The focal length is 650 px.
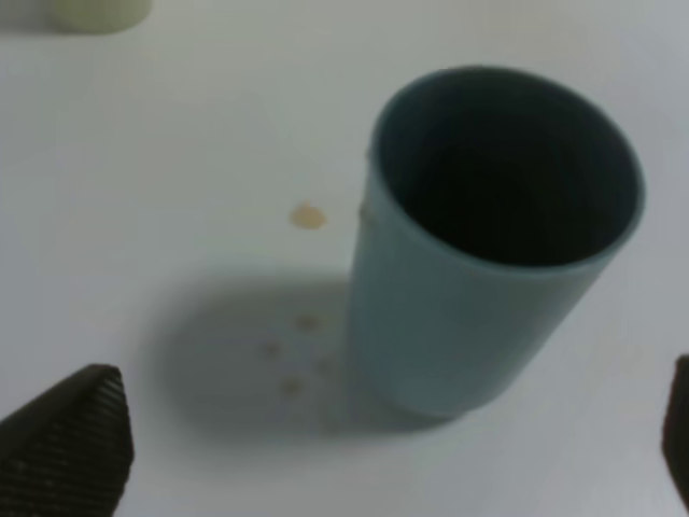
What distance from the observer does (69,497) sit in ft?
0.272

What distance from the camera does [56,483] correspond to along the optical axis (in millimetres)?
84

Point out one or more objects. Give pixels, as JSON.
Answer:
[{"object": "tan drop", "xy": [308, 217]}]

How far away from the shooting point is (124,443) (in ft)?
0.301

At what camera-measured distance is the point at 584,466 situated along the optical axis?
0.230 metres

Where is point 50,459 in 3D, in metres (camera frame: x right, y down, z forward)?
(-0.040, 0.026, 0.087)

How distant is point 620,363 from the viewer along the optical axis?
0.254 meters

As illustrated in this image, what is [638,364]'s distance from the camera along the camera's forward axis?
254 millimetres

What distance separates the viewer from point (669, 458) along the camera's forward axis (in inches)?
3.75

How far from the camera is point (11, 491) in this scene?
79 mm
